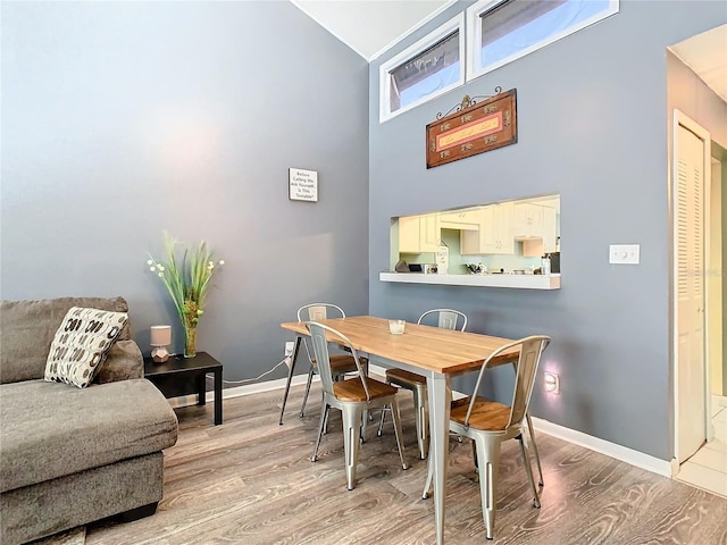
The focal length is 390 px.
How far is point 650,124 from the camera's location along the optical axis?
2.21m

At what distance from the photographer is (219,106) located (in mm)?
3490

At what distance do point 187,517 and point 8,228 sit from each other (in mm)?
2337

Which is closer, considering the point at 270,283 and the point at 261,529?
the point at 261,529

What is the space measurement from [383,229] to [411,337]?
2.01 meters

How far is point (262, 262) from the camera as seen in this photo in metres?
3.74

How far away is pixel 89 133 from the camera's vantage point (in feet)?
9.69

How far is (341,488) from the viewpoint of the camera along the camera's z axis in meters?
2.06

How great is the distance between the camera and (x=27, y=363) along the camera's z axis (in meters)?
2.41

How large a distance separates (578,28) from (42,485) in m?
3.74

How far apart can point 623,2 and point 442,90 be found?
145 cm

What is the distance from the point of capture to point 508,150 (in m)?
2.94

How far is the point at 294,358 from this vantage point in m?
2.99

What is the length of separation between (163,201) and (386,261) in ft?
7.17

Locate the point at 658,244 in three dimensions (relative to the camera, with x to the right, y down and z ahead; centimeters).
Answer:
(164, -15, 218)

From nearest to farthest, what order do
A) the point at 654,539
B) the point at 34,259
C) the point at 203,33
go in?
1. the point at 654,539
2. the point at 34,259
3. the point at 203,33

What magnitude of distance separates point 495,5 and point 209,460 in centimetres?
385

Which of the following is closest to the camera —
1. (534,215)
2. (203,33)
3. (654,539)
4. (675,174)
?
(654,539)

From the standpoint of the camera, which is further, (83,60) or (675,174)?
(83,60)

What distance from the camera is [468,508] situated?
189 centimetres

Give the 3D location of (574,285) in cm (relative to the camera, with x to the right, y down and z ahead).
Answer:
(138, 9, 257)

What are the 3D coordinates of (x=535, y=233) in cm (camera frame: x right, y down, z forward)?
(183, -42, 418)
